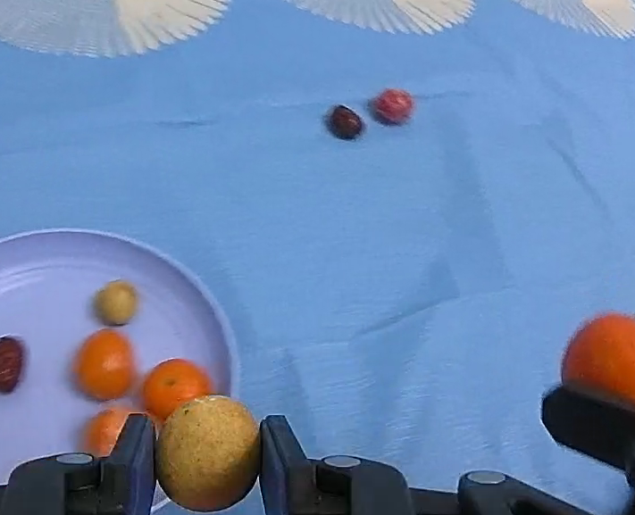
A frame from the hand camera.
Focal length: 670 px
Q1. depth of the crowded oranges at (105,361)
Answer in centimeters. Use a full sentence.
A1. Relative to the camera, the crowded oranges at (105,361) sits at a depth of 33.9 centimetres.

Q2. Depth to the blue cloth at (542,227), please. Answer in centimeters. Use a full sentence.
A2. Seen from the camera, the blue cloth at (542,227) lies at a depth of 51.7 centimetres.

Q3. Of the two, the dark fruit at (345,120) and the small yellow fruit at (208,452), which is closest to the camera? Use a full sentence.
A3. Comparing how far the dark fruit at (345,120) and the small yellow fruit at (208,452) are from the camera, the nearer is the small yellow fruit.

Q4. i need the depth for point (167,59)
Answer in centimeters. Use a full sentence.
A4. Point (167,59) lies at roughly 57.6 centimetres from the camera.

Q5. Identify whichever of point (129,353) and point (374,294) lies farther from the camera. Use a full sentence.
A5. For point (129,353) versus point (374,294), the deeper object is point (374,294).

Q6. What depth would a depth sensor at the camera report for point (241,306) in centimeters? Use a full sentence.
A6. Relative to the camera, point (241,306) sits at a depth of 41.7 centimetres.

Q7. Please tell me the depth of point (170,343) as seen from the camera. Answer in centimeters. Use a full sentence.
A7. From where the picture was taken, point (170,343) is about 38.2 centimetres away.

